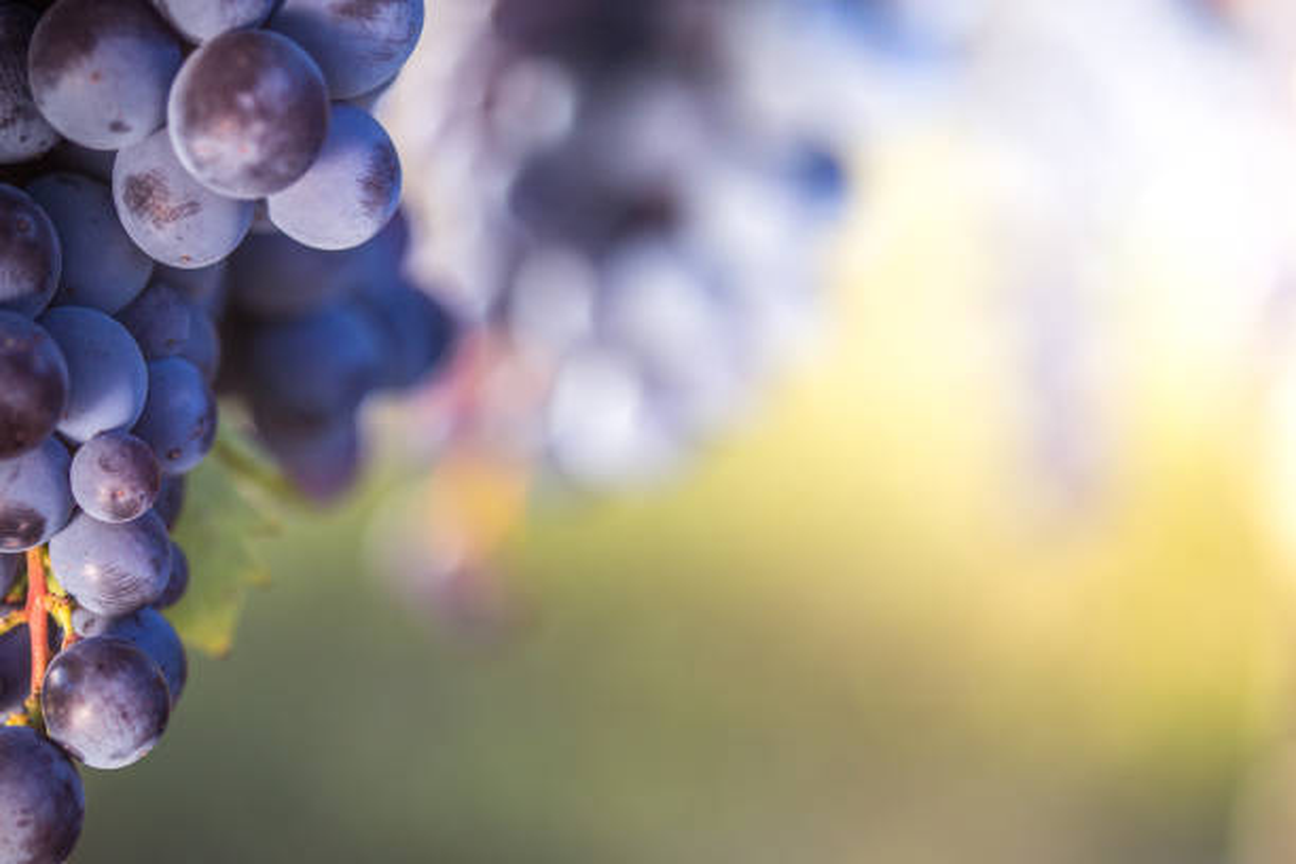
what is the distance from camera to the green leaf @ (x=223, y=543) minus the distance to the single round grape @ (x=248, y=113)
No need to be exact.
Answer:
Around 57 millimeters.
what is the distance from camera to point (x=284, y=259) minus the distance to point (x=394, y=13)
No need to be exact.
Answer:
Around 46 millimeters.
what is the distance from camera to point (x=1225, y=11) minus the distance to point (x=166, y=363)
No need to be exact.
Answer:
Around 109 millimeters.
What's the z-distance of the orange grape stem @ (x=37, y=617) from the camera? No need to be exact.
Answer:
Around 188 millimeters.
Please give distance of point (x=284, y=259) from the single round grape @ (x=248, y=113). No need to be exact.
Answer:
Around 57 millimeters.
